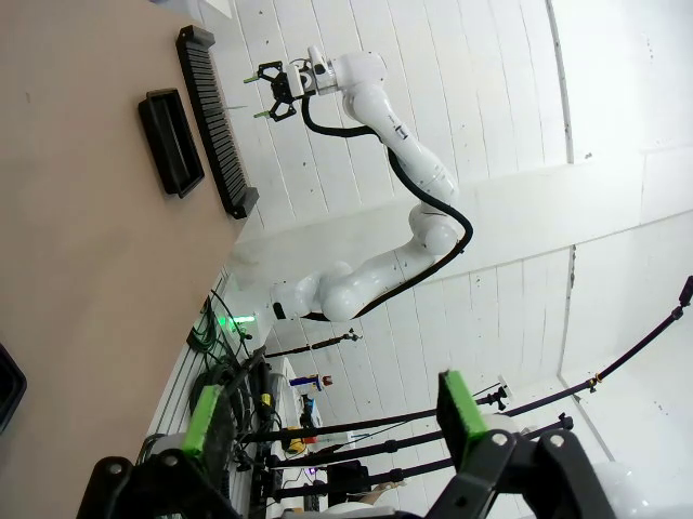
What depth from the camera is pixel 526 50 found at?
1.75 m

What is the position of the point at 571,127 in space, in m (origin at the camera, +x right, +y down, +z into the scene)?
(1.347, -0.816, 1.942)

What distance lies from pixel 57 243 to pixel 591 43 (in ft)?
8.41

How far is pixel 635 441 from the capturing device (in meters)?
2.07

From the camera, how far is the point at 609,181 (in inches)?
81.77

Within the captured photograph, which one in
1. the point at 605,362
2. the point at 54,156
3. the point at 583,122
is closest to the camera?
the point at 54,156

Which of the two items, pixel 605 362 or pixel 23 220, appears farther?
pixel 605 362

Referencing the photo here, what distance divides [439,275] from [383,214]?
21.23 inches

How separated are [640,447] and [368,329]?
2261 mm

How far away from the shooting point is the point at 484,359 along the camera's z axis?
2.74 meters

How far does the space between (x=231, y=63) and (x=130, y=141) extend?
1.58 meters

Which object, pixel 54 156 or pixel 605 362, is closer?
pixel 54 156

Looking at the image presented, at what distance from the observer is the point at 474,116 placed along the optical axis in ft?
6.36

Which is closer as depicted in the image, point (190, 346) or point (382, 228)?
point (190, 346)

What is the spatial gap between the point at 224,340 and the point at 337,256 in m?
1.30

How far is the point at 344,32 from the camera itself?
174.3 centimetres

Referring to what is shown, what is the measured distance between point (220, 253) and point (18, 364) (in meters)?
0.58

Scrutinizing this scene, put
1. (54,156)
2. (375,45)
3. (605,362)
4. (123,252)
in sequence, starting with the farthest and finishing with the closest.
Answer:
1. (605,362)
2. (375,45)
3. (123,252)
4. (54,156)

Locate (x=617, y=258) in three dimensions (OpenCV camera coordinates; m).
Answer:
(1.998, -0.039, 2.358)

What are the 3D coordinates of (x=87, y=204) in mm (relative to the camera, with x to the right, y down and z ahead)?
(-304, -70, 387)

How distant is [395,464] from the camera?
2717 millimetres

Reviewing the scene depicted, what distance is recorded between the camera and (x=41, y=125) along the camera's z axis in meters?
0.31

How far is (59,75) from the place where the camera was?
1.098 ft
